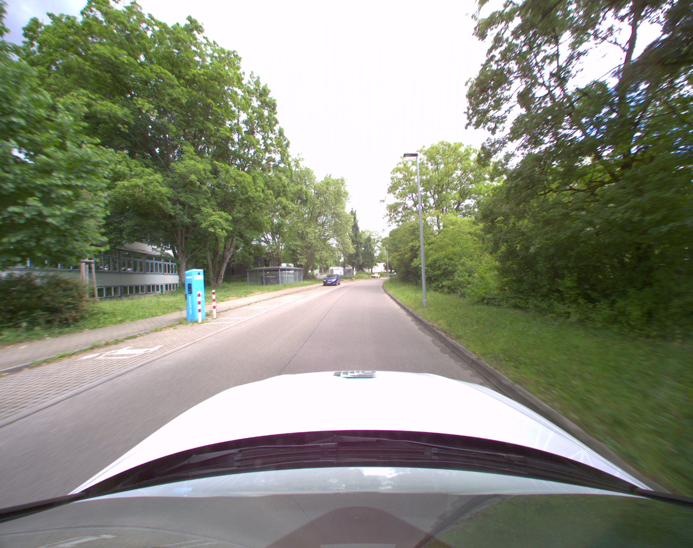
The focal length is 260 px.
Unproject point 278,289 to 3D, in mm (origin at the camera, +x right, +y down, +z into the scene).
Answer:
(-7260, 1637, 25887)

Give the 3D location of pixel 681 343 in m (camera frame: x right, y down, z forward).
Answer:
(5.66, 1.20, 4.44)

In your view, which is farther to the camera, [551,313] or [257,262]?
[257,262]

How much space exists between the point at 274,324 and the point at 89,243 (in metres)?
5.22

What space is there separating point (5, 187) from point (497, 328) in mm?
10740

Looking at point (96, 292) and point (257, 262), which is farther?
point (257, 262)

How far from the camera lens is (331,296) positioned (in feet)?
59.5

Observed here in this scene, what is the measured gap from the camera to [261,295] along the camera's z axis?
19.2m

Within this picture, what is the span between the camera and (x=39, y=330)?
685 cm

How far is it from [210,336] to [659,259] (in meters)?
10.6

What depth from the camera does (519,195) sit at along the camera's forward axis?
6.77 m

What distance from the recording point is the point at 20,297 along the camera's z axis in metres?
6.85

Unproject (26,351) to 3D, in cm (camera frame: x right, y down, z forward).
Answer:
(-690, 166, 551)

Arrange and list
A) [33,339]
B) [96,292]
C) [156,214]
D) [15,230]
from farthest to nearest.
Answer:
[156,214] → [96,292] → [33,339] → [15,230]

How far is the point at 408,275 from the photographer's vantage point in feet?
93.7

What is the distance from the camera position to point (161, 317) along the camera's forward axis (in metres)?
9.75

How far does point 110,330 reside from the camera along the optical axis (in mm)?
7515

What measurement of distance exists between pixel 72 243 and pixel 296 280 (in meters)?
32.3

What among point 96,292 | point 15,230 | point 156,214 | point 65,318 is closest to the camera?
point 15,230

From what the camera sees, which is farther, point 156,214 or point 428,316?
point 156,214

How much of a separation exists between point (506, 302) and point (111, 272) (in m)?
34.8

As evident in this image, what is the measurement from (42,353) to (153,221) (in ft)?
52.5

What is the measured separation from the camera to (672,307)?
487 centimetres
